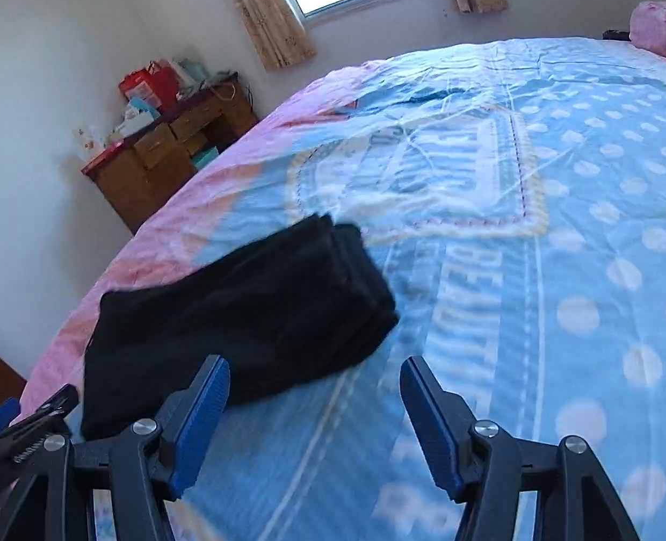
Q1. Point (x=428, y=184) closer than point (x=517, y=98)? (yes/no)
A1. Yes.

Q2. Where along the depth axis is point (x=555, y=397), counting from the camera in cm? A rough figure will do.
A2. 14 centimetres.

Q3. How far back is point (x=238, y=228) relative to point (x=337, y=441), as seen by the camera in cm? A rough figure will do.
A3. 23 centimetres.

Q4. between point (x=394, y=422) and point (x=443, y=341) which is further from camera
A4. Point (x=443, y=341).

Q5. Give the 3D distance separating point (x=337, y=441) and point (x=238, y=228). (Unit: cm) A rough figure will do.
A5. 30 centimetres.

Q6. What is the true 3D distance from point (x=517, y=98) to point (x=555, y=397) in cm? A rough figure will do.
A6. 47 centimetres.

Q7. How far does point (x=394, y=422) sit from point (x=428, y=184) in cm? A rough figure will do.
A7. 24 centimetres.

